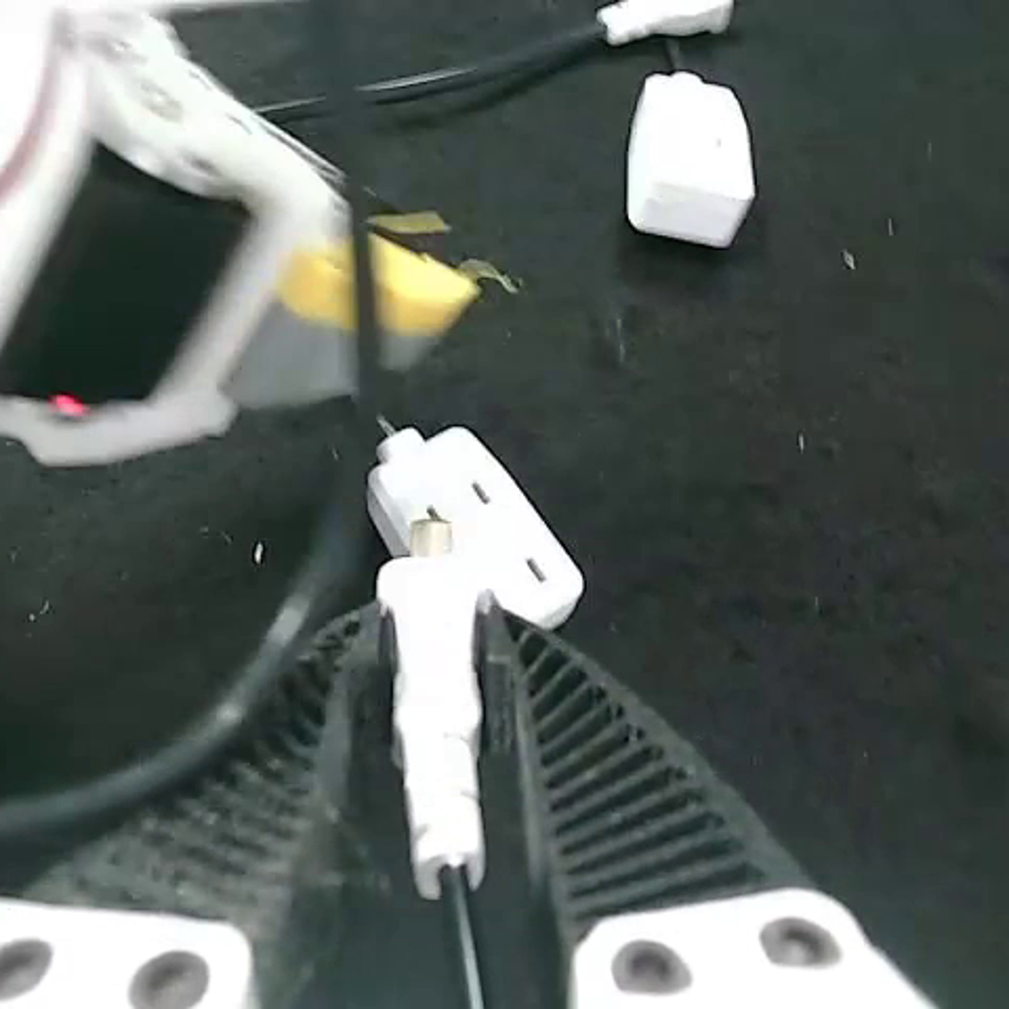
the white plug near (690, 156) breadth: 32mm.
